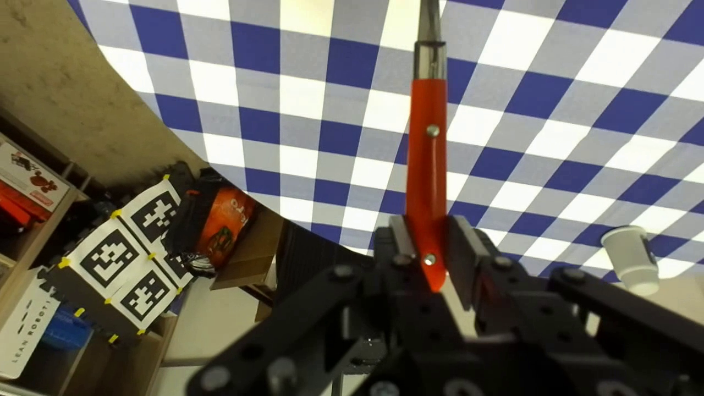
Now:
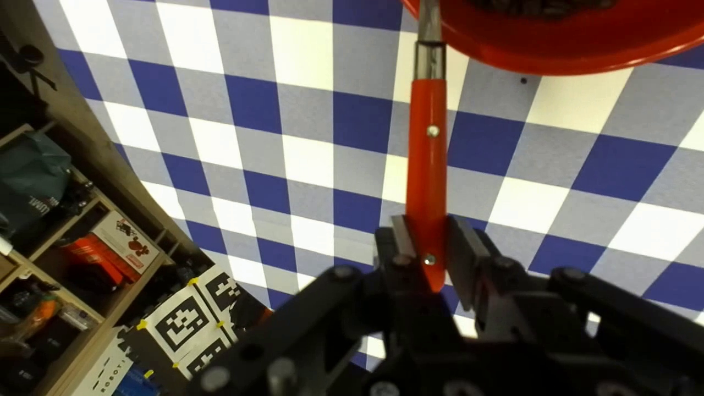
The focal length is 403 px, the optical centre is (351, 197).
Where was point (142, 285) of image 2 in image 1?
[55, 224]
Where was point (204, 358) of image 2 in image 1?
[138, 292]
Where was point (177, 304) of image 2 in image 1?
[101, 238]
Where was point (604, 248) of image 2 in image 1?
[570, 85]
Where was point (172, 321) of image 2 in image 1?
[99, 256]
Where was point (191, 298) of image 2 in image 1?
[117, 231]
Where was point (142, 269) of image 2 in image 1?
[52, 207]
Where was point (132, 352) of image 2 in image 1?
[57, 292]
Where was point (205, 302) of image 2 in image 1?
[132, 235]
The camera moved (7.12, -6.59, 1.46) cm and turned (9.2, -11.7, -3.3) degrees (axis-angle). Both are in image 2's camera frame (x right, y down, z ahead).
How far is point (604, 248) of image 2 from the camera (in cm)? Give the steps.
Same point in image 1: (570, 85)
Lens distortion: small
Corrected for the turn = (570, 85) rotated by (-9.2, 11.7, 3.3) degrees = (688, 158)
Parallax in y = 158 - 248 = -90 px
Pixels from centre = 158 - 197 = -39 px
Depth = (focal length · move down - pixels from centre · move ahead) / parallax = (403 · (-6.59) - (-39) · 1.46) / (-90) = (-2655.77 - (-56.94)) / (-90) = -2598.83 / (-90) = 28.9 cm
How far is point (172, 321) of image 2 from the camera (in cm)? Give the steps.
Same point in image 1: (99, 256)
Lens distortion: small
Corrected for the turn = (99, 256) rotated by (-9.2, 11.7, 3.3) degrees = (191, 303)
Parallax in x = 191 - 172 = 19 px
Pixels from centre = 191 - 351 = -160 px
Depth = (focal length · move right - pixels from centre · move ahead) / parallax = (403 · 7.12 - (-160) · 1.46) / 19 = (2869.36 - (-233.6)) / 19 = 3102.96 / 19 = 163.3 cm
